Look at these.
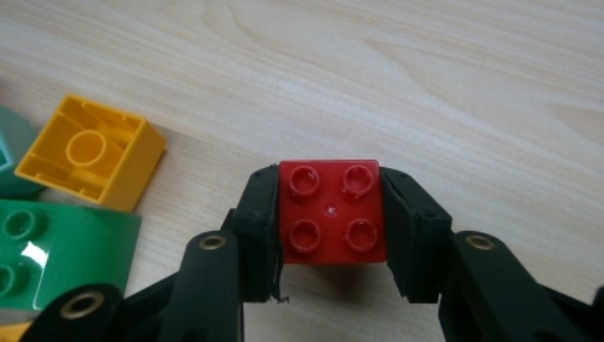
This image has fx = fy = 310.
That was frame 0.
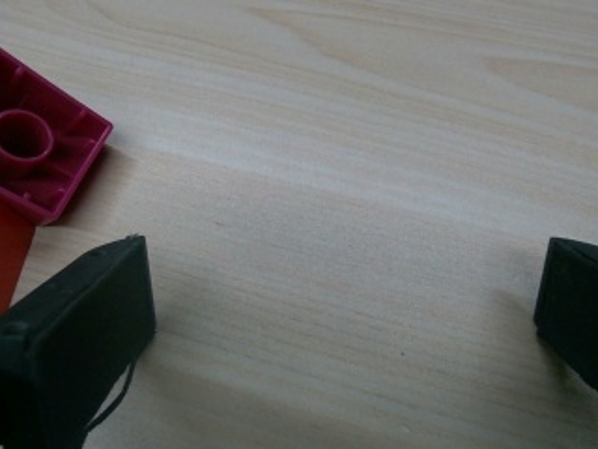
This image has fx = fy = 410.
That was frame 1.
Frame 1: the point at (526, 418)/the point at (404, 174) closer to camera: The point at (526, 418).
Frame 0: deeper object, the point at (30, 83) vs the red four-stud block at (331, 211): The point at (30, 83).
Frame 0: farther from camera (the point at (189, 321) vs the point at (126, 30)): The point at (126, 30).
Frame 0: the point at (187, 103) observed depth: 5.3 inches.
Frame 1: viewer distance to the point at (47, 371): 2.1 inches.
